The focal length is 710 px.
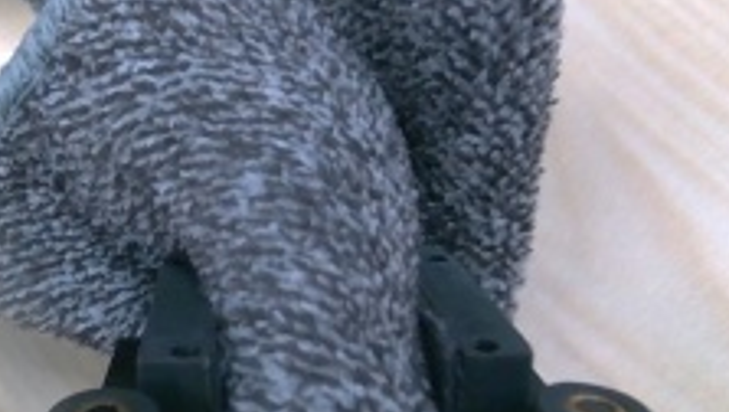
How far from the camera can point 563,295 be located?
134 millimetres

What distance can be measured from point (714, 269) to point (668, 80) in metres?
0.042

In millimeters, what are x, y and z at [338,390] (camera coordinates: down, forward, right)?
(18, 70, -3)

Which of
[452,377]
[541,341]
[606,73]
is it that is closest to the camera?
[452,377]

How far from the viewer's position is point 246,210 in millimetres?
78

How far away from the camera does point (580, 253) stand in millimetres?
139

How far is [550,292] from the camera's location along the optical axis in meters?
0.134

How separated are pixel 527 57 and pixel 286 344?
4.7cm

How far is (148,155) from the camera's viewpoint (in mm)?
82

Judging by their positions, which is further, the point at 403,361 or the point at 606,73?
the point at 606,73

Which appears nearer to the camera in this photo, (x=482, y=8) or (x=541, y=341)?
(x=482, y=8)

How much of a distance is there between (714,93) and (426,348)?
0.110 meters

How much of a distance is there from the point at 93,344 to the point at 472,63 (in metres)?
0.061

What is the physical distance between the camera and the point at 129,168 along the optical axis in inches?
3.28

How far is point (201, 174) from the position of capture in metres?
0.080

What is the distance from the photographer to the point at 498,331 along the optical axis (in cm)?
7.8

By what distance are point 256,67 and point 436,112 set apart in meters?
0.025

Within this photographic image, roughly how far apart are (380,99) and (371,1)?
12 mm

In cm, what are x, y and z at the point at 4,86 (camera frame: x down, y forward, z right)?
(-1.5, 8.3, -4.4)

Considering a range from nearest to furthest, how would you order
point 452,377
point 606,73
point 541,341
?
1. point 452,377
2. point 541,341
3. point 606,73

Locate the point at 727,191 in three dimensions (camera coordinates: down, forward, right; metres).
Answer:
(-0.002, 0.151, 0.069)

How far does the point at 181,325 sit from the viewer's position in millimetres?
73

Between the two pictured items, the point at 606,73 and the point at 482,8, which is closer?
the point at 482,8
